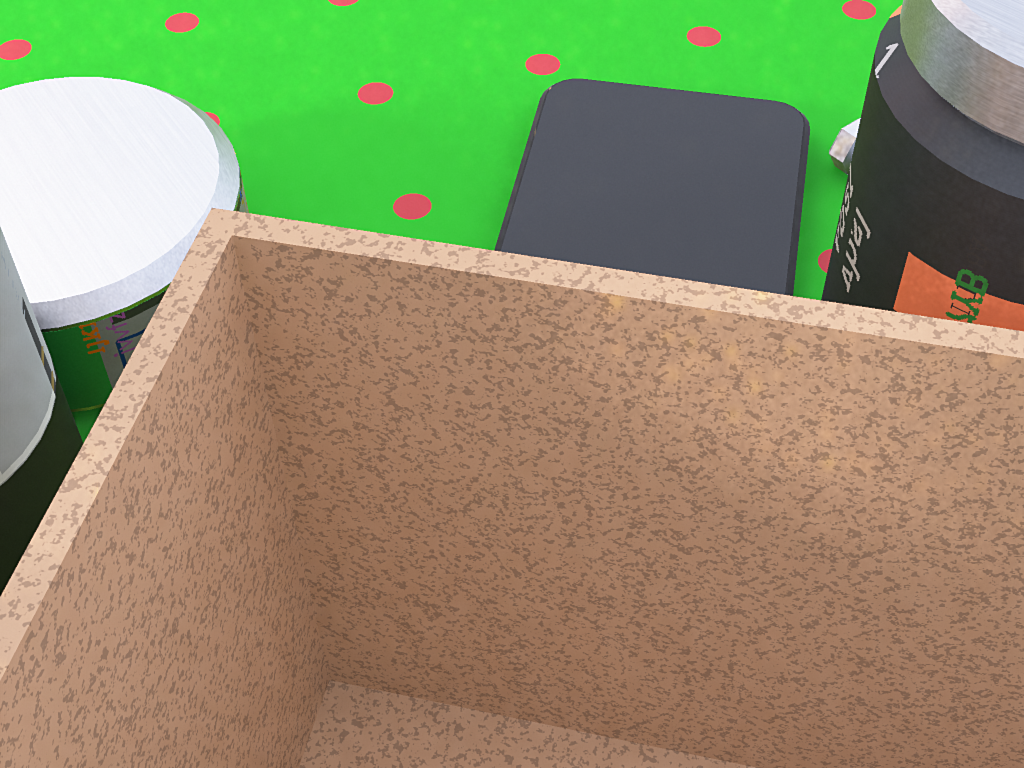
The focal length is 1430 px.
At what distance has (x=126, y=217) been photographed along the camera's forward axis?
1.032 ft

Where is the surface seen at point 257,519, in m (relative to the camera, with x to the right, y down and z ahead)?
(-0.038, 0.021, 0.216)

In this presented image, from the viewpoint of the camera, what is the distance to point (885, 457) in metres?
0.190

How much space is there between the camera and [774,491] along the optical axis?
201mm

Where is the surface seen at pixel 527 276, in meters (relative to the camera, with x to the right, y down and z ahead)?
(0.002, -0.014, 0.181)

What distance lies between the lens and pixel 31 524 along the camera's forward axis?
27.3 centimetres

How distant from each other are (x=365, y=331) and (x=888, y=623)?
9.2 cm

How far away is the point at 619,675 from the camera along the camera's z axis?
24.9 cm

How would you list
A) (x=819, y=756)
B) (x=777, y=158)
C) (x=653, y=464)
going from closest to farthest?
(x=653, y=464) → (x=819, y=756) → (x=777, y=158)

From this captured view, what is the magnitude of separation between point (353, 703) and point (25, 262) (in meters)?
0.119

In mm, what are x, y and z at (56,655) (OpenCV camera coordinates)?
(-50, 30, 156)

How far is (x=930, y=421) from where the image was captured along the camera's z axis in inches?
7.20

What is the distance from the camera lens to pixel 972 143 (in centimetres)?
19.8

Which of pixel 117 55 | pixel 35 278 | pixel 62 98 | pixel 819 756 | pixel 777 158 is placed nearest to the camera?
pixel 819 756

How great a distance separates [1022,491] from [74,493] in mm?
120

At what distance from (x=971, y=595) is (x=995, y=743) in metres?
0.043

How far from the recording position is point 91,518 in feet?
0.522

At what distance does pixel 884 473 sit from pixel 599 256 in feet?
0.522

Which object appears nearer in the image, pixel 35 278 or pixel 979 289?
pixel 979 289

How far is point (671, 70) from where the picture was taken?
0.403 m

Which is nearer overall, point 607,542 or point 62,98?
point 607,542

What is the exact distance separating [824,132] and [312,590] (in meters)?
0.207
